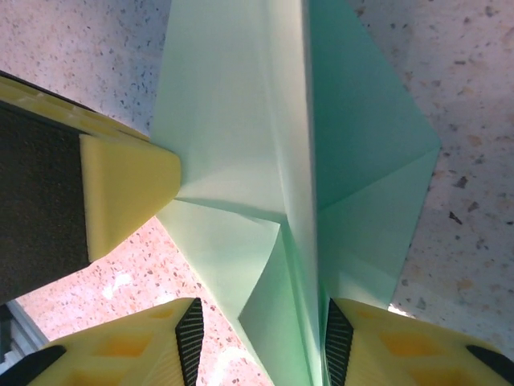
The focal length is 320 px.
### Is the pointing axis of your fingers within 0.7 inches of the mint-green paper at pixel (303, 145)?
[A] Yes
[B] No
B

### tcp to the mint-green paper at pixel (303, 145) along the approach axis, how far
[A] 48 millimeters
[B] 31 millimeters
B

